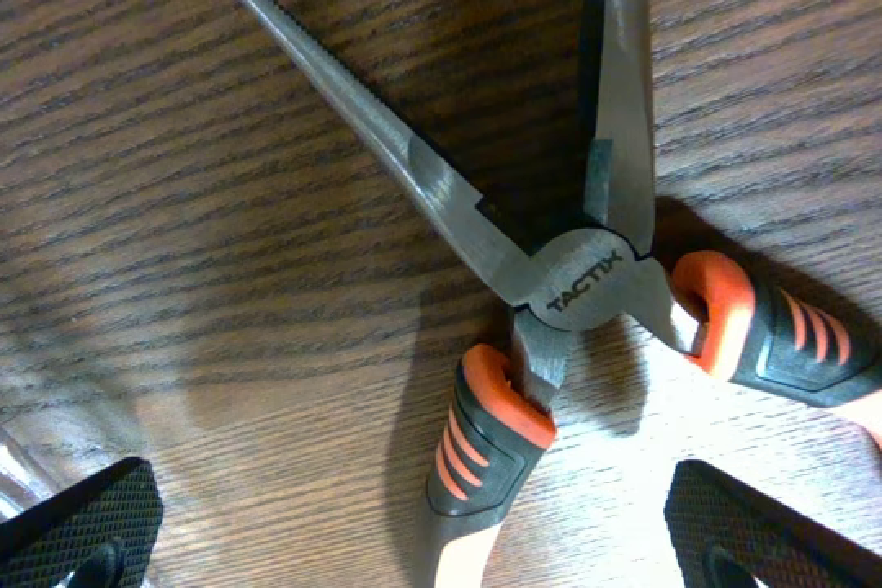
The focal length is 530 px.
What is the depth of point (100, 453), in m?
0.106
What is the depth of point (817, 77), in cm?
7.5
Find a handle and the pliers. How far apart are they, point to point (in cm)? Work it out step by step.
Handle: at (497, 440), depth ≈ 8.4 cm
Pliers: at (765, 342), depth ≈ 7.6 cm
Gap in the image plane ≈ 4.1 cm
Depth gap = 8.4 - 7.6 = 0.8 cm
Straight-line distance = √(gap in the image plane² + depth gap²) = √(4.1² + 0.8²) = 4.2 cm
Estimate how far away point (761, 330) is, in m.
0.075
